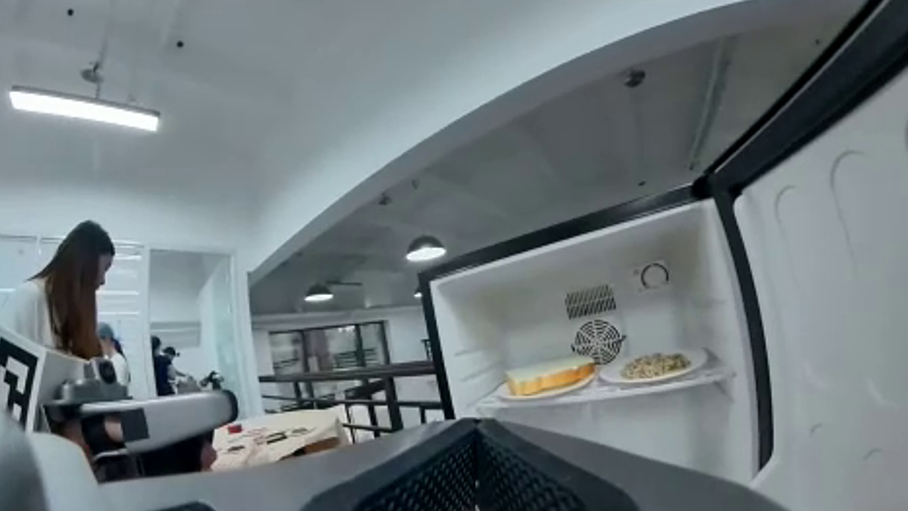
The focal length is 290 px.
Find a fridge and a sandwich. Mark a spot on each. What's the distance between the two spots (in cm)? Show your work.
Fridge: at (636, 318), depth ≈ 47.6 cm
Sandwich: at (550, 379), depth ≈ 39.4 cm
Gap in the image plane ≈ 18.8 cm
Depth gap = 47.6 - 39.4 = 8.2 cm
Distance = √(gap in the image plane² + depth gap²) = √(18.8² + 8.2²) = 20.5 cm
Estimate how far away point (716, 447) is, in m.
0.351
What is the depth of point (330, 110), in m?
2.087
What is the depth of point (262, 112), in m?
2.466
